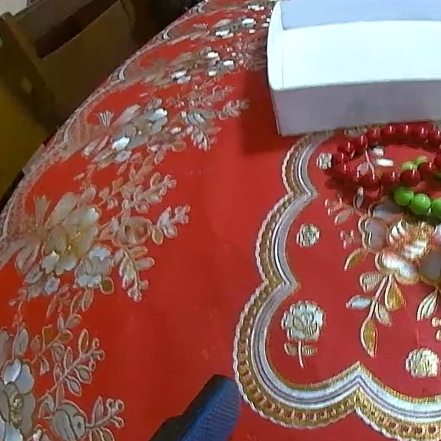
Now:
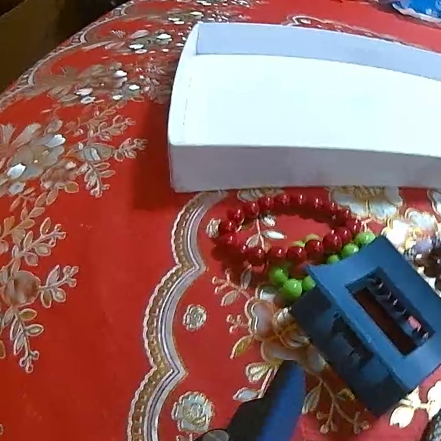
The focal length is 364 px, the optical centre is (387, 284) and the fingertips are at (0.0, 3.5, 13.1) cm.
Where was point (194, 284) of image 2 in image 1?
[306, 207]
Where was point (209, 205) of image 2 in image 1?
[317, 143]
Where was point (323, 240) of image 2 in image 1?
[434, 162]
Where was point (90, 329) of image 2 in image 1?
[201, 256]
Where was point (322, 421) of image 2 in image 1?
[438, 328]
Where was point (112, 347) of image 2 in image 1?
[223, 269]
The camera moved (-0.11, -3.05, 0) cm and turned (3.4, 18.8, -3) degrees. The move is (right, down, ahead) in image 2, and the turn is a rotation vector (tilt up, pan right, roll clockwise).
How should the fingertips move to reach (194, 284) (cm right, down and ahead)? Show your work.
Match in image 1: (306, 207)
Lens distortion: large, but it has little effect on this depth
Without the rotation = (306, 207) rotated by (-3.4, -18.8, 3) degrees = (172, 212)
Parallax in y = 212 - 284 = -72 px
Pixels from centre = 212 - 284 = -72 px
Depth = (focal length * move down - pixels from centre * move ahead) / parallax = (364 * (-3.05) - (-72) * 0) / (-72) = (-1110.2 - 0) / (-72) = -1110.2 / (-72) = 15.4 cm
Right of the camera: about -9.1 cm
Down from the camera: about 0.0 cm
Offset = (right, down, depth) - fingertips = (-9.1, 0.0, 15.4) - (0.0, 3.5, 13.1) = (-9.1, -3.5, 2.3) cm
If I closed now, would that point be between the fingertips? no
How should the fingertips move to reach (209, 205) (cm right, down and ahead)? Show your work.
Match in image 1: (317, 143)
Lens distortion: large, but it has little effect on this depth
Without the rotation = (317, 143) rotated by (-3.4, -18.8, 3) degrees = (191, 145)
Parallax in y = 145 - 205 = -60 px
Pixels from centre = 145 - 284 = -139 px
Depth = (focal length * move down - pixels from centre * move ahead) / parallax = (364 * (-3.05) - (-139) * 0) / (-60) = (-1110.2 - 0) / (-60) = -1110.2 / (-60) = 18.5 cm
Right of the camera: about -10.0 cm
Down from the camera: about -4.5 cm
Offset = (right, down, depth) - fingertips = (-10.0, -4.5, 18.5) - (0.0, 3.5, 13.1) = (-10.0, -8.0, 5.4) cm
If I closed now, would that point be between the fingertips? no
